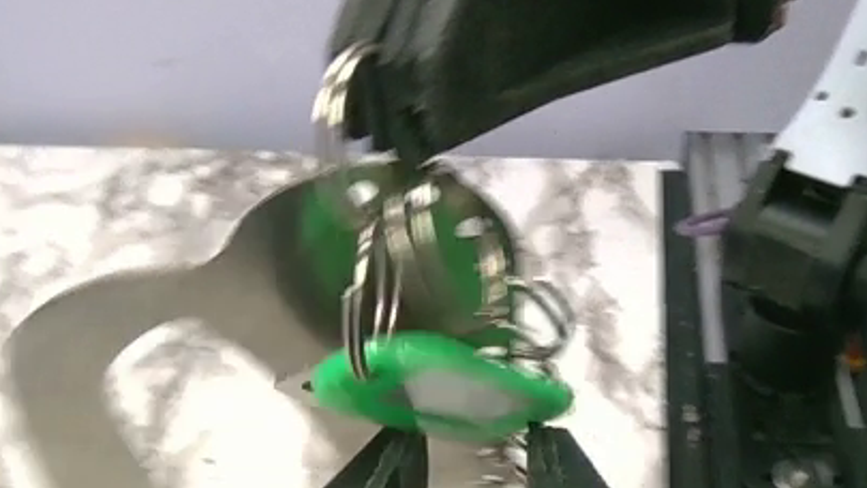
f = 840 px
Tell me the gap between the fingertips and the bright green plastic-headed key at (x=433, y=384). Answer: Roughly 26 mm.
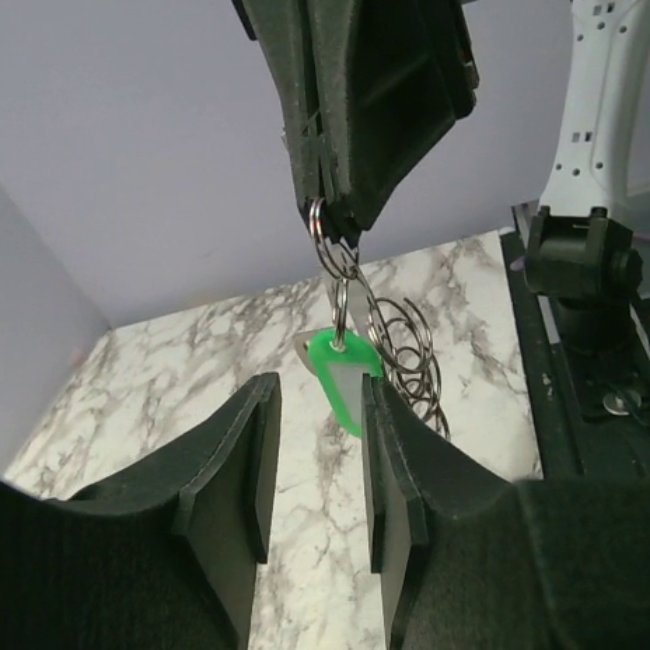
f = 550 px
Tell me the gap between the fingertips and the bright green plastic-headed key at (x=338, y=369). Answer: Roughly 13 mm.
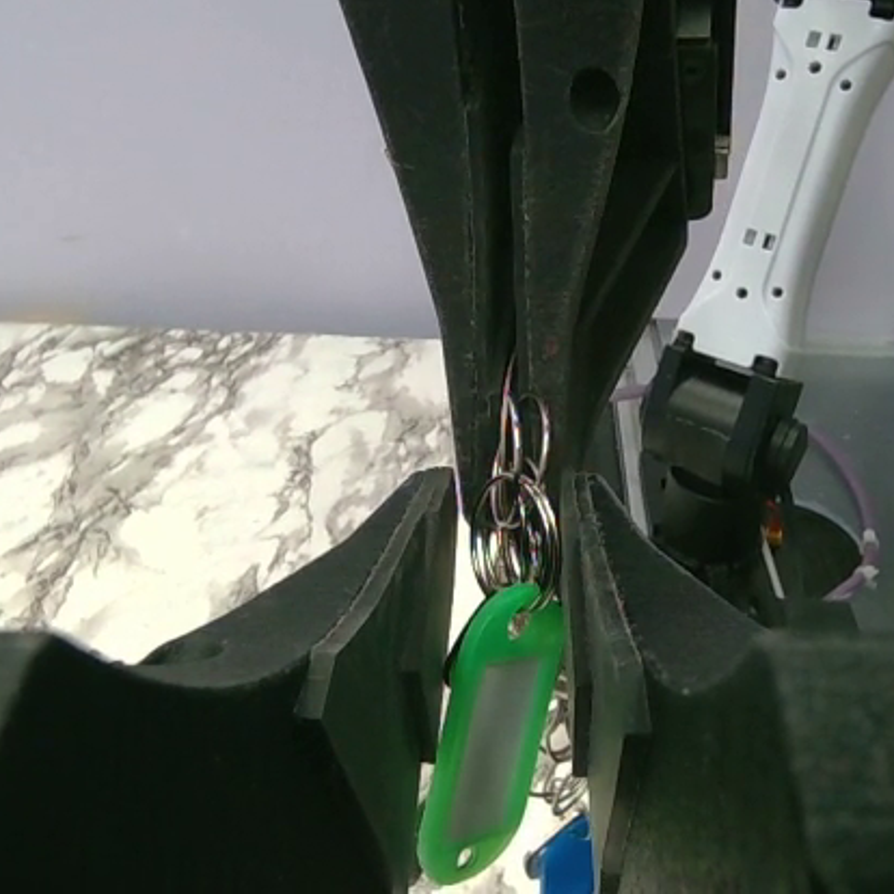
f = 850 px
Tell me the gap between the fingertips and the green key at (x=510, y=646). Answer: Roughly 27 mm.
